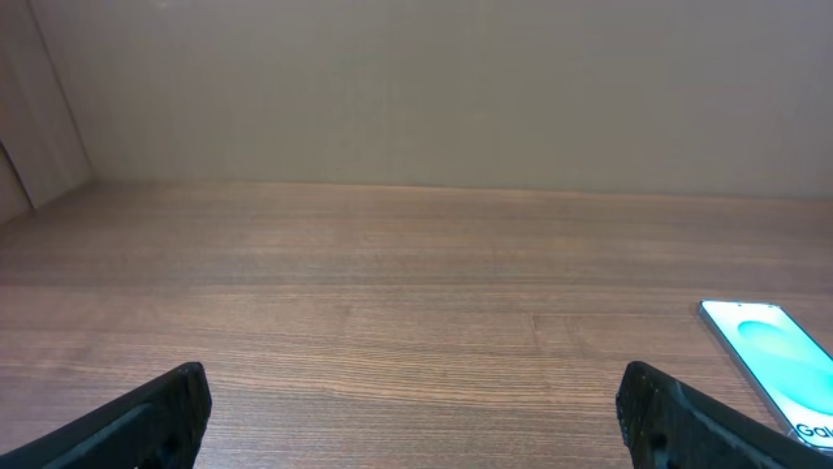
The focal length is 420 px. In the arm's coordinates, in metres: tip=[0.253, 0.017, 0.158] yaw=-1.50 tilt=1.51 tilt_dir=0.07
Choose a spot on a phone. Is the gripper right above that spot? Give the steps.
Phone: at (785, 362)
Spot straight below the gripper: below the picture
Gap right in the picture ≈ 0.286 m
Gap up in the picture ≈ 0.167 m
Picture right, in the arm's axes = (cos(yaw), sin(yaw)) = (cos(-1.50), sin(-1.50)) = (0.071, -0.997)
Picture up, in the arm's axes = (-sin(yaw), cos(yaw)) = (0.997, 0.071)
Move = gap right × picture right + gap up × picture up = 0.286 × (0.071, -0.997) + 0.167 × (0.997, 0.071) = (0.187, -0.273) m
New position = tip + move = (0.253, 0.017) + (0.187, -0.273) = (0.440, -0.256) m
Length of the move = √(0.187² + (-0.273)²) = 0.331 m
Lined up (within 0.02 m)? 0.331 ≥ 0.02, so no
